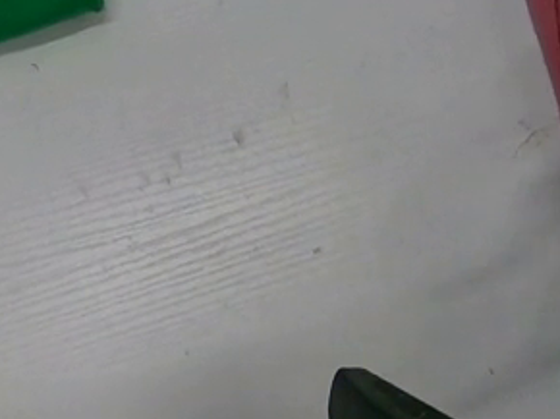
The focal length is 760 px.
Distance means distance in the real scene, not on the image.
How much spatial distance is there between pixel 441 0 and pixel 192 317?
0.597 ft

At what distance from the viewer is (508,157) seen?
36.2cm

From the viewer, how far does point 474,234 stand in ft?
1.17

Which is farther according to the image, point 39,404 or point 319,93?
point 319,93

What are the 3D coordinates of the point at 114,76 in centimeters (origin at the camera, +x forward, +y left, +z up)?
(35.6, 7.8, 6.3)

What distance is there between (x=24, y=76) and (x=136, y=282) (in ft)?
0.37

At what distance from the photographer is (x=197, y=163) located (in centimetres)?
35.3

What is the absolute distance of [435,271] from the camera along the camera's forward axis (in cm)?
35.4

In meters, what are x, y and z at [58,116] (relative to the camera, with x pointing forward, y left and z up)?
(0.352, 0.104, 0.044)

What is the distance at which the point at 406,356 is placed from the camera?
34.8cm

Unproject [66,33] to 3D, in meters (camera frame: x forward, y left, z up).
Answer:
(0.357, 0.101, 0.084)

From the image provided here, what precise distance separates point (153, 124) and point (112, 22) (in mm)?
53

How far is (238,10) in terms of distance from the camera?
363mm

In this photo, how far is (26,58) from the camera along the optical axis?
35.4 cm

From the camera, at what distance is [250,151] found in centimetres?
35.5

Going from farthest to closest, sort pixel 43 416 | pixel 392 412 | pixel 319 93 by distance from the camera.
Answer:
pixel 319 93, pixel 43 416, pixel 392 412

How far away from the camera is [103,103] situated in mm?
354

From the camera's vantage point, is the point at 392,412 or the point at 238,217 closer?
the point at 392,412

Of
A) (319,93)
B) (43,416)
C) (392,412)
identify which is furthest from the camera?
(319,93)

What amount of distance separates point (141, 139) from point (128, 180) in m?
0.02

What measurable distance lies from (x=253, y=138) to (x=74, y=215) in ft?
0.30

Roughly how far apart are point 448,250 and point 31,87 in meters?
0.21

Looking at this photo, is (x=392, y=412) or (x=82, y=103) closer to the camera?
(x=392, y=412)
